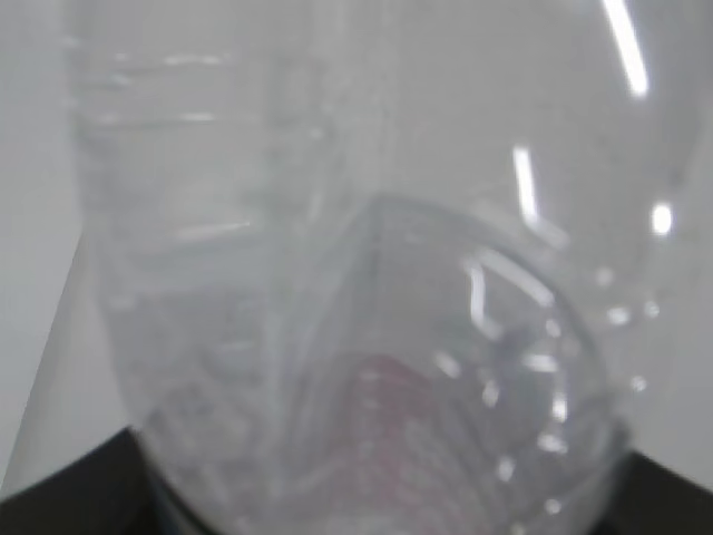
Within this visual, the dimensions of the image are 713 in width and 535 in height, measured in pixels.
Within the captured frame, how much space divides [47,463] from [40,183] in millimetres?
188

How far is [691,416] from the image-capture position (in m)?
0.31

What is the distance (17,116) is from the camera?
0.33 meters

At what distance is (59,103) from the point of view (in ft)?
1.18

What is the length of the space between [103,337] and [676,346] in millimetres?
384

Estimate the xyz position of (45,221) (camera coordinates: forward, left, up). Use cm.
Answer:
(35.7, 20.3, 1.7)

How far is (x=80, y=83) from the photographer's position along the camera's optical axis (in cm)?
35.7

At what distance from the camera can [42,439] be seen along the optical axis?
14.39 inches

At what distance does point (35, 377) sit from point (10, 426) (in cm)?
3.2

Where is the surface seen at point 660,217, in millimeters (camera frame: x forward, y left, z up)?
(359, -196, 19)

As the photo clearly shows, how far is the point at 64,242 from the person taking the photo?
0.38m

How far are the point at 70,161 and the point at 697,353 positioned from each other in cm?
41.4

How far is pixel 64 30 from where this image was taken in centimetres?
35.4

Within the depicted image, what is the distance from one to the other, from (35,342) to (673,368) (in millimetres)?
398

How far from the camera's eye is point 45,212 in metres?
0.36

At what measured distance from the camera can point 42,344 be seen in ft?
1.21

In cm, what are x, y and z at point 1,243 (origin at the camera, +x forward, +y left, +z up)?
(32.4, 21.0, 0.2)

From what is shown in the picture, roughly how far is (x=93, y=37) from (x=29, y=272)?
0.16m
